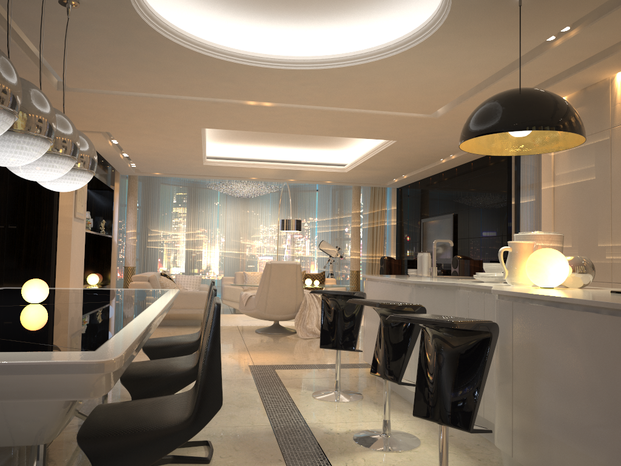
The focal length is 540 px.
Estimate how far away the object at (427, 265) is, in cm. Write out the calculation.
Endpoints: (426, 252), (426, 276)
True size ≈ 20.1 cm
Apparent size = 276 − 252 = 24 px
Distance = focal length × true size / apparent size = 540 × 20.1 / 24 = 452.2 cm
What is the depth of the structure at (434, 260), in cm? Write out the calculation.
Endpoints: (437, 239), (435, 277)
True size ≈ 31.4 cm
Apparent size = √((437 − 435)² + (277 − 239)²) = 38 px
Distance = focal length × true size / apparent size = 540 × 31.4 / 38 = 446.2 cm
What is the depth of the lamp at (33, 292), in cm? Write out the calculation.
Endpoints: (21, 290), (49, 290)
True size ≈ 14.2 cm
Apparent size = 49 − 21 = 28 px
Distance = focal length × true size / apparent size = 540 × 14.2 / 28 = 273.9 cm
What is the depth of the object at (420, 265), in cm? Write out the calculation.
Endpoints: (421, 252), (419, 275)
True size ≈ 20.1 cm
Apparent size = √((421 − 419)² + (275 − 252)²) = 23 px
Distance = focal length × true size / apparent size = 540 × 20.1 / 23 = 471.9 cm
